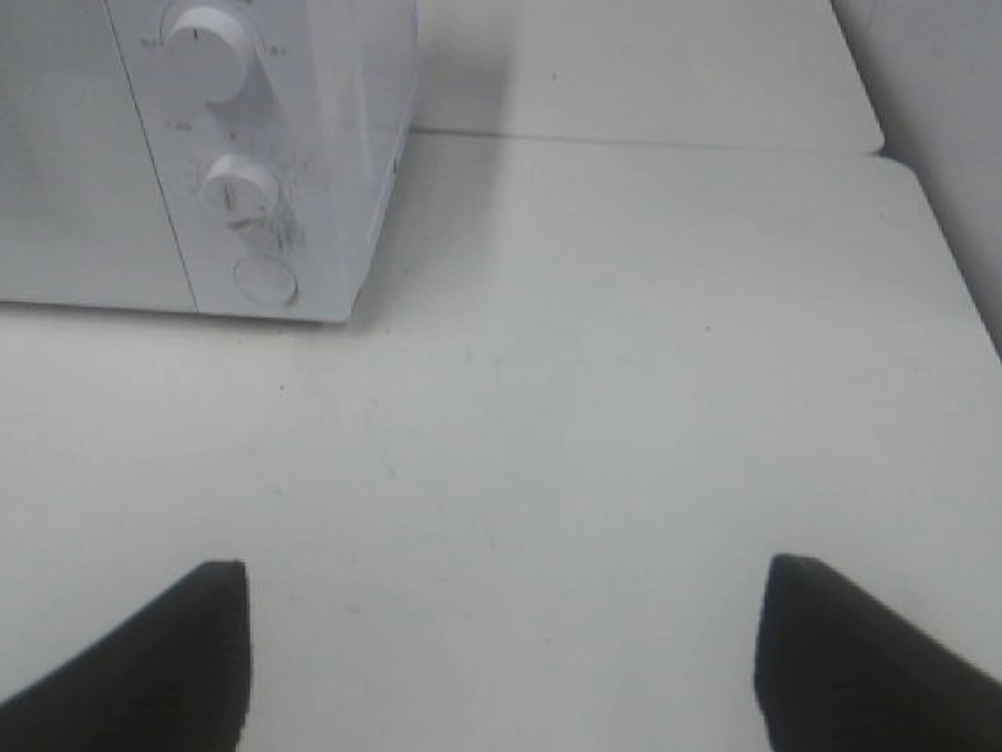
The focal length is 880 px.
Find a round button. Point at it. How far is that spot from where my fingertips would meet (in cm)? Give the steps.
Where the fingertips would meet: pixel (506, 620), depth ≈ 12.0 cm
Round button: pixel (263, 279), depth ≈ 51.8 cm
Ahead = object depth - fingertip depth = 51.8 - 12.0 = 39.8 cm
Right of the fingertips ≈ -14.1 cm
Down from the fingertips ≈ -9.6 cm
Total distance = √(ahead² + right² + down²) = √(39.8² + (-14.1)² + (-9.6)²) = 43.3 cm
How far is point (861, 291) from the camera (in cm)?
59.8
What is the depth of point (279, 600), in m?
0.428
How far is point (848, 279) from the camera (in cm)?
60.6
